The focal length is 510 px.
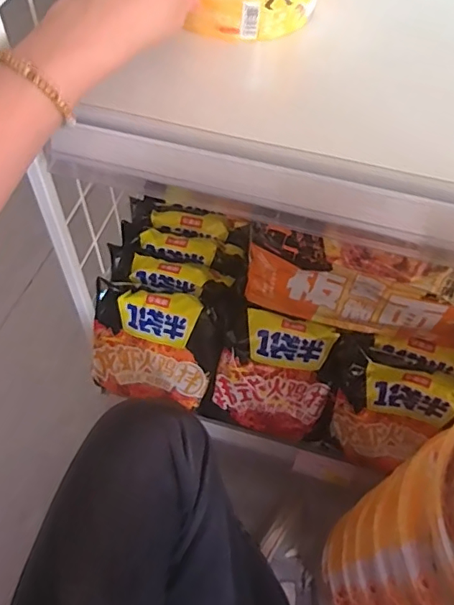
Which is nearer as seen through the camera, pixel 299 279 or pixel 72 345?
pixel 299 279

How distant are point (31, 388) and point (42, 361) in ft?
0.150

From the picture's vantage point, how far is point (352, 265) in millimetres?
473

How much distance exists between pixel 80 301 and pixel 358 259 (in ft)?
0.964

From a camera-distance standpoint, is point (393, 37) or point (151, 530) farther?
point (393, 37)

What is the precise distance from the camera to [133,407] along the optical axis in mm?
495

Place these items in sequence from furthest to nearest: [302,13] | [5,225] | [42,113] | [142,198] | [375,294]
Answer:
[5,225] > [142,198] > [375,294] > [302,13] > [42,113]

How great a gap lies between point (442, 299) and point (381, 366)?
4.42 inches

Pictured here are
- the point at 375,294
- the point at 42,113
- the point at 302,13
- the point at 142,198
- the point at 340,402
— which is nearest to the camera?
the point at 42,113

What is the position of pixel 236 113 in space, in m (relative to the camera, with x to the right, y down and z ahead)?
(0.010, -0.189, 0.510)

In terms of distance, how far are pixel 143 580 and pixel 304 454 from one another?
0.821 ft

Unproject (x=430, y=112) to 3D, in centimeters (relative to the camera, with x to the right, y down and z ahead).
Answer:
(22.1, -20.6, 55.5)

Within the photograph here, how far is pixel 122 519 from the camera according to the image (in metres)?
0.437

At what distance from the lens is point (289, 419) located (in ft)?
1.967

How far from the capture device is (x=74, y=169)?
1.471 feet

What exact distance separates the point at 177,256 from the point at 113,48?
0.318m

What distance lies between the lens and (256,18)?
41.1cm

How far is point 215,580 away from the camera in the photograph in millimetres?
478

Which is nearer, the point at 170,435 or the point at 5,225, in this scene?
the point at 170,435

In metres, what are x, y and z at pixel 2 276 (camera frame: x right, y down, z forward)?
(-0.373, -0.043, 0.848)

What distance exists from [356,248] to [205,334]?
19.6 cm

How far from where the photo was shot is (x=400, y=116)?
1.843 feet

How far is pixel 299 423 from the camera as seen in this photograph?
60.0 cm
